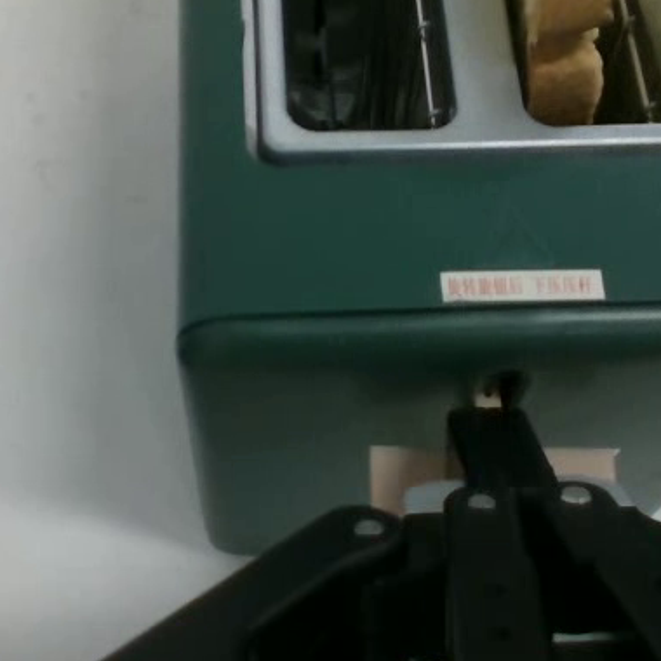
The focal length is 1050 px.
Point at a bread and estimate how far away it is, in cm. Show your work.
Location: (564, 65)
Endpoints: (527, 79), (602, 79)
Apparent size = 602 − 527 = 75 px
Actual size ≈ 1.5 cm
Depth = focal length × actual size / apparent size = 1050 × 1.5 / 75 = 21.0 cm
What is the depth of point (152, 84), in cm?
41.0
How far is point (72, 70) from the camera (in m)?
0.41
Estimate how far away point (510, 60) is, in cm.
21.7
